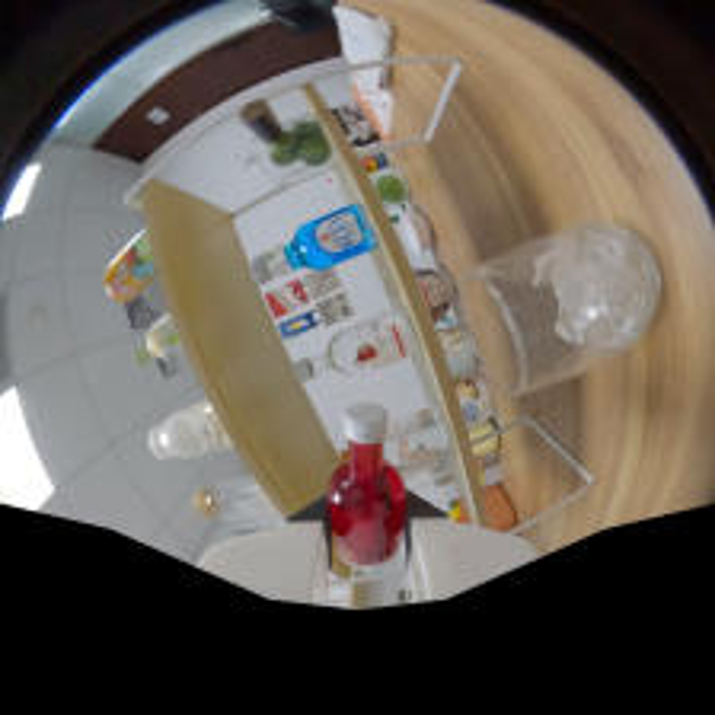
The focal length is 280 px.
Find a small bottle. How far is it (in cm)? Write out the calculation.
Pixel: (381, 339)
Opposite edges: (347, 331), (363, 373)
Apparent size = √((363 − 347)² + (373 − 331)²) = 45 px
Real size ≈ 3.3 cm
Distance from the camera = focal length × real size / apparent size = 280 × 3.3 / 45 = 20.5 cm
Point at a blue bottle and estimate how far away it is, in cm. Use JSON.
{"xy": [343, 234], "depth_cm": 18.0}
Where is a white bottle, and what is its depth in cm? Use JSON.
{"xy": [196, 429], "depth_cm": 22.4}
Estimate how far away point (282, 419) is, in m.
0.296
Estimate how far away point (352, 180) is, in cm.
15.9
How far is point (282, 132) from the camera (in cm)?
14.5
